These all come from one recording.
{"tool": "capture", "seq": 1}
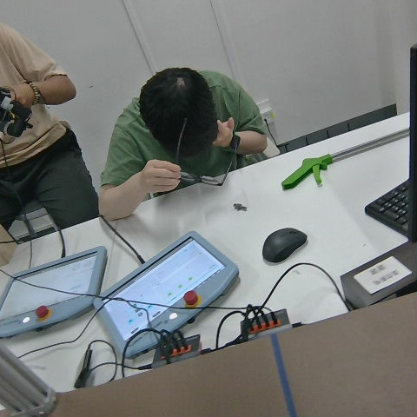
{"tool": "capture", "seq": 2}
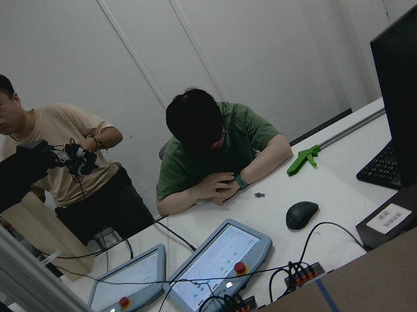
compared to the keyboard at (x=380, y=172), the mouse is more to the left in this shot.
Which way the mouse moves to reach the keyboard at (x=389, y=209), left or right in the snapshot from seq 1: right.
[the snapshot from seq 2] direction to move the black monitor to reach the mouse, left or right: left
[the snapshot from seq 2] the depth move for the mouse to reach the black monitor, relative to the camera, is closer
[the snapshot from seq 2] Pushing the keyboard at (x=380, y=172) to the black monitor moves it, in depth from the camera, closer
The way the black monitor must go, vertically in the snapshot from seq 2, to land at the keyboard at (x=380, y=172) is down.
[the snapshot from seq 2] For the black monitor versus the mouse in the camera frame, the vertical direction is up.
